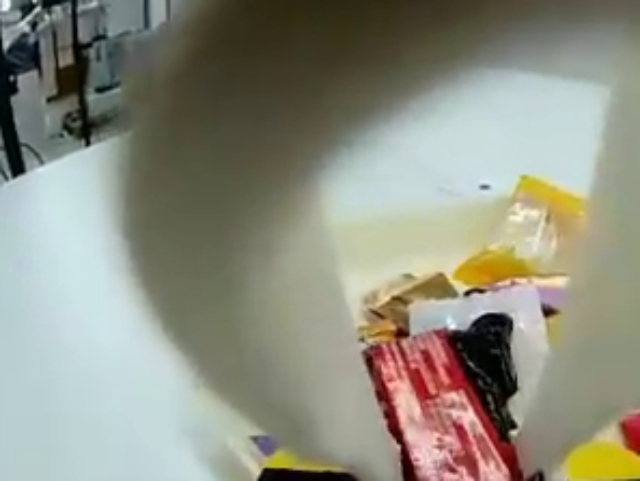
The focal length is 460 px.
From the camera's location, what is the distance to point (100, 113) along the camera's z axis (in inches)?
148.61

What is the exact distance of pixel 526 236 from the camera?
213 millimetres

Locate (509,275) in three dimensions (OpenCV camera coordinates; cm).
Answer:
(8.6, 1.6, 19.5)

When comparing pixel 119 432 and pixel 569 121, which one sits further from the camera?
pixel 569 121

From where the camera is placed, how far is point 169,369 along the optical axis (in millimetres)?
204

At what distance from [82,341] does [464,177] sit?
310 mm

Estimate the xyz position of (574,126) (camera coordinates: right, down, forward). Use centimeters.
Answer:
(31.4, -14.8, 49.6)

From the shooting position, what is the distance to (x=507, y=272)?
0.197 metres

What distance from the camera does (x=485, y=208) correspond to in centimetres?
24.3

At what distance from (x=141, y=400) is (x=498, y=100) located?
2.018 feet

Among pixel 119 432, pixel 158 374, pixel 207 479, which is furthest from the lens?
pixel 158 374

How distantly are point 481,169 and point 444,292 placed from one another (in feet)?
0.752

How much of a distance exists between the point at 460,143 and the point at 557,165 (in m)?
0.105

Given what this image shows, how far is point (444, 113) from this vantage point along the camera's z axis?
0.557 metres

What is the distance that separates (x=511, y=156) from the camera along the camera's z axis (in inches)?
16.04

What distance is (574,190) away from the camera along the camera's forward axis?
329 millimetres

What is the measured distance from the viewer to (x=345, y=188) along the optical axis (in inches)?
14.24

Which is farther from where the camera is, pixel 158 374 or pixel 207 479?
pixel 158 374

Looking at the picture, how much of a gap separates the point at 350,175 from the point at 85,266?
0.749 ft

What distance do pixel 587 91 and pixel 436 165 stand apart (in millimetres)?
519

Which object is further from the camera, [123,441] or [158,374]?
[158,374]

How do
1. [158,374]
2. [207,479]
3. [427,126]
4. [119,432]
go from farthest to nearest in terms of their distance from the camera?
[427,126] → [158,374] → [119,432] → [207,479]

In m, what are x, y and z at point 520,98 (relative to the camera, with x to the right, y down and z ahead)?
(0.303, -0.226, 0.635)
